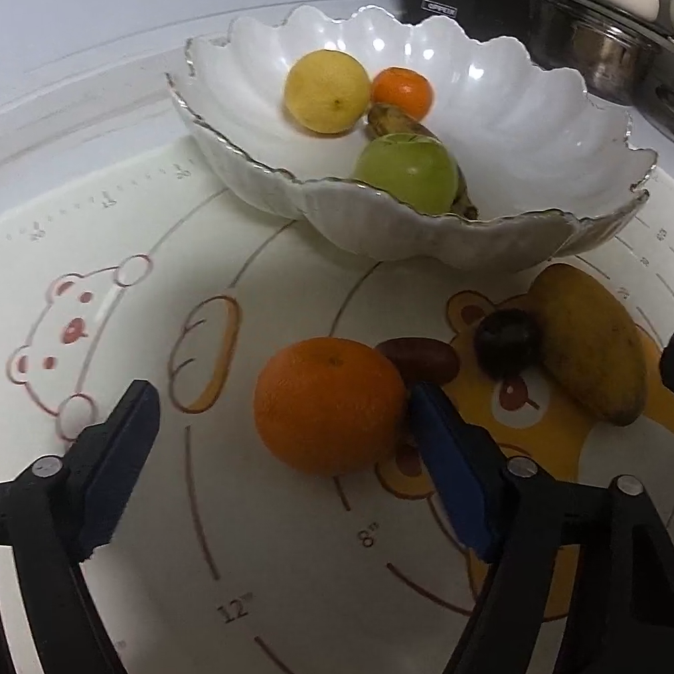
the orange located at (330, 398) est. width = 44 mm.
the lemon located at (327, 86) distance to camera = 217 mm.
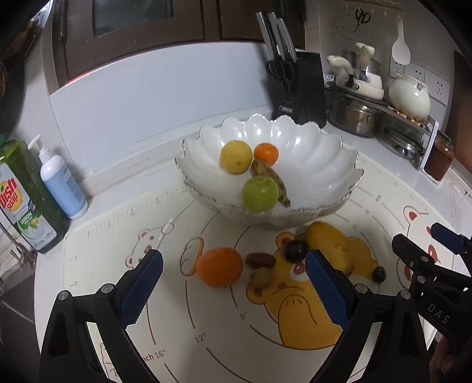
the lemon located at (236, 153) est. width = 52 mm.
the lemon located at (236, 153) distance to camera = 279 mm.
